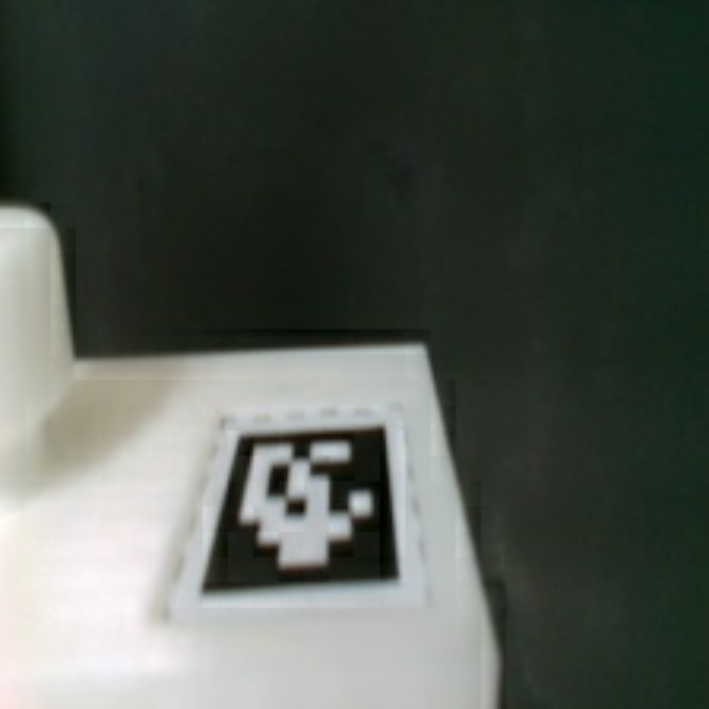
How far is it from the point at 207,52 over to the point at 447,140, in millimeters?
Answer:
61 millimeters.
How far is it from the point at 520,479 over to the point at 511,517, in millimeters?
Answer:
8 millimeters.
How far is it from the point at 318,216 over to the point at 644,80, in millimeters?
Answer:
86 millimeters.
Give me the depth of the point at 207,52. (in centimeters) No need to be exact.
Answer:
12 centimeters.
